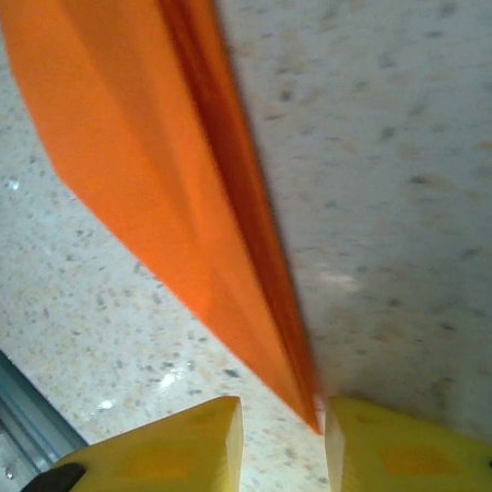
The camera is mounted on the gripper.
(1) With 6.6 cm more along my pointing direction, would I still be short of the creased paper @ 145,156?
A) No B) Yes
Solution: A
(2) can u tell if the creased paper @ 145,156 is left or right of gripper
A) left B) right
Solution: A
